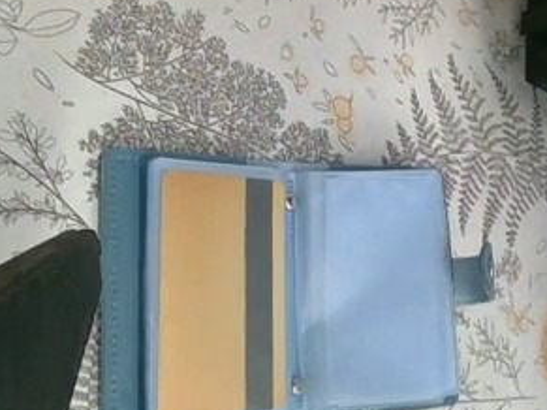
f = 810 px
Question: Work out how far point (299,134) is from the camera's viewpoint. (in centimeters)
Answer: 33.8 cm

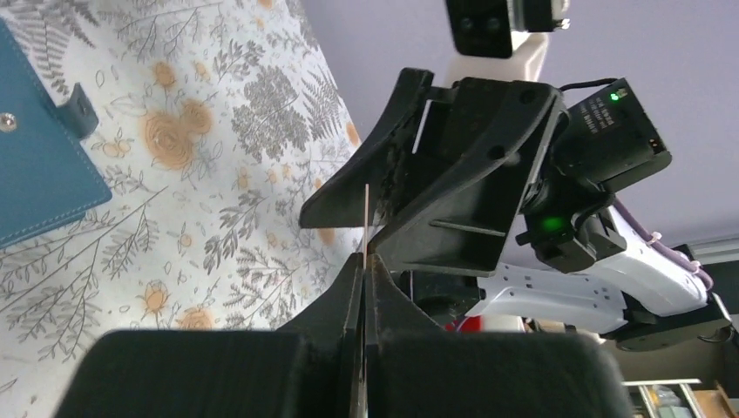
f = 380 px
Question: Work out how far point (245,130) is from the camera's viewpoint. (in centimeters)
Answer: 36.8 cm

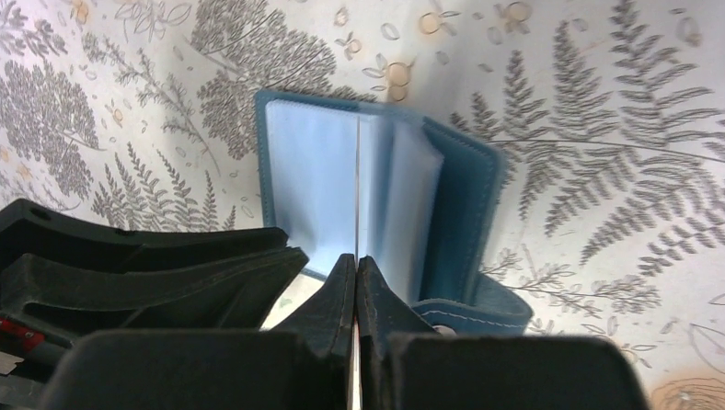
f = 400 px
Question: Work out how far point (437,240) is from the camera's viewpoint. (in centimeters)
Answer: 18.3 cm

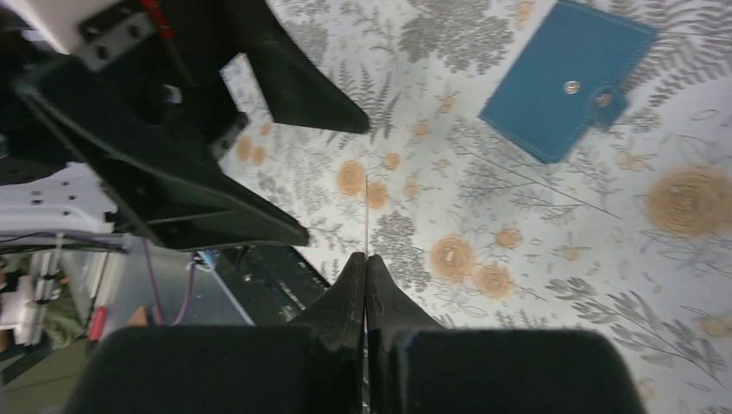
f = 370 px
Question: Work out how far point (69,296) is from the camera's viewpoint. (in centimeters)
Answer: 120.2 cm

